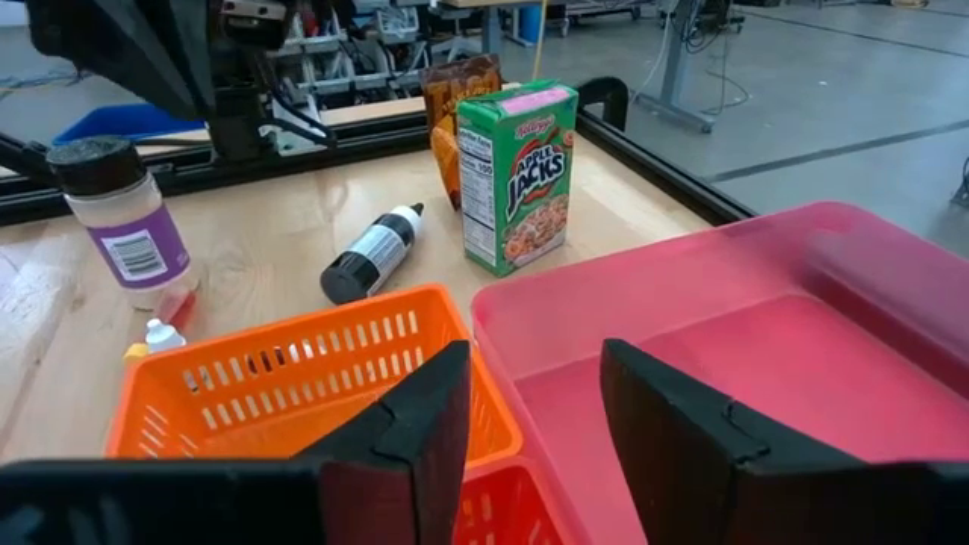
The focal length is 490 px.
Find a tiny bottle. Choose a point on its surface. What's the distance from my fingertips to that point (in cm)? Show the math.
Where the fingertips would meet: at (536, 359), depth ~ 10.9 cm
Tiny bottle: at (112, 196), depth ~ 29.3 cm
Ahead = object depth - fingertip depth = 29.3 - 10.9 = 18.4 cm
Right of the fingertips ~ -23.7 cm
Down from the fingertips ~ -6.7 cm
Total distance = sqrt(ahead**2 + right**2 + down**2) = sqrt(18.4**2 + (-23.7)**2 + (-6.7)**2) = 30.7 cm
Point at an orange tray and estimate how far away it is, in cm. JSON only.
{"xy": [239, 395], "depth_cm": 25.2}
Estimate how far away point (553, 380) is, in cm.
28.3
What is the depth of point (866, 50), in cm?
384.0
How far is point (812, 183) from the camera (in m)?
2.16
